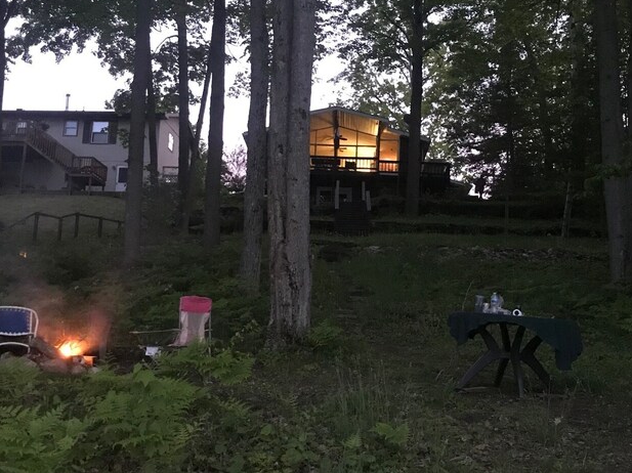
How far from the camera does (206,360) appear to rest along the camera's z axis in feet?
19.0

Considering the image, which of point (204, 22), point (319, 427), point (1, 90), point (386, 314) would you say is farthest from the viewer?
point (204, 22)

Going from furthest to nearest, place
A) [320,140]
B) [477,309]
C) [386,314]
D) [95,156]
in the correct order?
[95,156] → [320,140] → [386,314] → [477,309]

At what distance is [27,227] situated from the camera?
77.9ft

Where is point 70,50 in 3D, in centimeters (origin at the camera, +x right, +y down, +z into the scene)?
(-820, -620, 2341)

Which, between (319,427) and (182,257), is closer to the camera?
(319,427)

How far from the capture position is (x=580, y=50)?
2370 cm

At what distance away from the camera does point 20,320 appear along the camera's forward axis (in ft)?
28.3

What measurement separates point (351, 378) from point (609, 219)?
30.4 feet

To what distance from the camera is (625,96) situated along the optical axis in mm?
23794

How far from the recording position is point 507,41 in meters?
23.8

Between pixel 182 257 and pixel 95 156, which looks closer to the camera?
pixel 182 257

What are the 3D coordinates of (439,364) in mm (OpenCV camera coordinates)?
(1493, 1548, 8297)

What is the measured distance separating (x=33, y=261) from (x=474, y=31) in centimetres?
1767

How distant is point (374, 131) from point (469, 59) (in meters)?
9.47

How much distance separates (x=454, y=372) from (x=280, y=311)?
86.3 inches

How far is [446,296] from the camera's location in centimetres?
1411

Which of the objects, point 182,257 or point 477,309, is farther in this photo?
point 182,257

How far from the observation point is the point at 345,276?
1598 cm

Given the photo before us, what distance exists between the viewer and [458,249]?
19383mm

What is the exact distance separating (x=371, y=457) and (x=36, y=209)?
27.2 m

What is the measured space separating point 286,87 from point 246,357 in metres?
4.21

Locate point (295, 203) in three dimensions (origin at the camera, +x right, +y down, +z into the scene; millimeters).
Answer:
(-248, -407, 8528)
